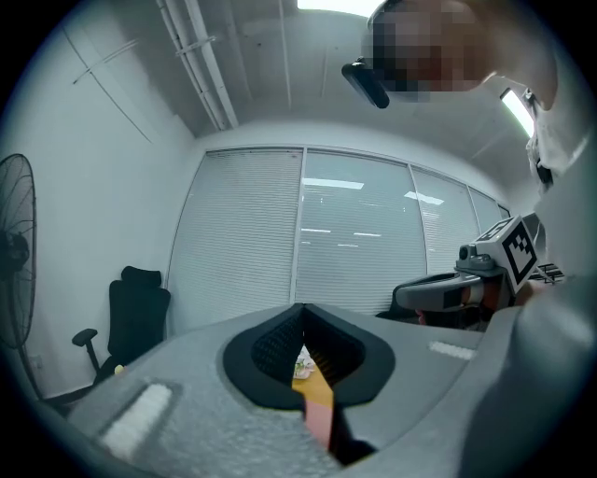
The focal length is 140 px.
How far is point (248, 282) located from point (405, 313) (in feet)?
3.75

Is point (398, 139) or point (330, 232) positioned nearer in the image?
point (330, 232)

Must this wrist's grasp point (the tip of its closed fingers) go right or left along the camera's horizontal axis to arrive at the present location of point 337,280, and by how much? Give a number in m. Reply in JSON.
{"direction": "right", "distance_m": 0.256}

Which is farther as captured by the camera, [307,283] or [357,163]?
[357,163]

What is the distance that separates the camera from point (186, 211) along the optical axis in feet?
3.64

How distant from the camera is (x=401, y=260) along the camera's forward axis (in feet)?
3.21

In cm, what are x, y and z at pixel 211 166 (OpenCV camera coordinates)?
(-92.1, -73.5, 122.8)

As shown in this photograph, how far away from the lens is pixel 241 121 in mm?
1371

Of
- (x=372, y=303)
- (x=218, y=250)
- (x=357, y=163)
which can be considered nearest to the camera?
(x=372, y=303)

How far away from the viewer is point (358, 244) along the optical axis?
1.02 m

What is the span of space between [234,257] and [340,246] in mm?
801

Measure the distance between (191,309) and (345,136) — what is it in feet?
7.19

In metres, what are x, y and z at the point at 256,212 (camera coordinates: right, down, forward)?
(-0.357, -0.203, 1.101)

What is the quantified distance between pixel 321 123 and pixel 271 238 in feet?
4.60

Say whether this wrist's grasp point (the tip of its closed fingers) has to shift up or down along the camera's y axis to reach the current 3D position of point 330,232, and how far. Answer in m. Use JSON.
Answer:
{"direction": "up", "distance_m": 0.087}

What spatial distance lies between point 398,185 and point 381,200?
30.3 cm

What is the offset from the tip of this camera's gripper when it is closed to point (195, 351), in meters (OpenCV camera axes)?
(-0.055, -0.002, -0.066)

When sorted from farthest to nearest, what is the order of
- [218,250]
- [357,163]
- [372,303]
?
1. [357,163]
2. [218,250]
3. [372,303]

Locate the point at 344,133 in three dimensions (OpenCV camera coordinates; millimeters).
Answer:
(483, -1124, 1288)

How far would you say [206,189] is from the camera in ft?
3.81

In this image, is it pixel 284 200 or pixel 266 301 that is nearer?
pixel 266 301

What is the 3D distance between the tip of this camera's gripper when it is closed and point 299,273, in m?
0.89

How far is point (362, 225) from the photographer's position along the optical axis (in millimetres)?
1050

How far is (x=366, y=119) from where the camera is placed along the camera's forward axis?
4.452 ft

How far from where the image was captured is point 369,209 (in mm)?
1082

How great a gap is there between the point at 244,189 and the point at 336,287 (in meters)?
1.09

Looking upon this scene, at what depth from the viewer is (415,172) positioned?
118.3 centimetres
